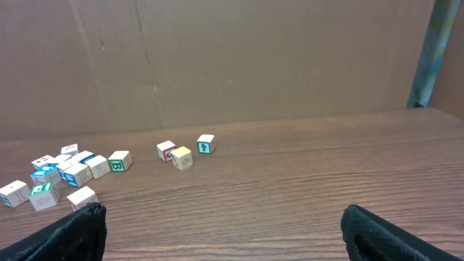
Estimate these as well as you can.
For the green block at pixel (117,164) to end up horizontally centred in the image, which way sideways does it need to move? Right
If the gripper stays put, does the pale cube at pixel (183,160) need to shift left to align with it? No
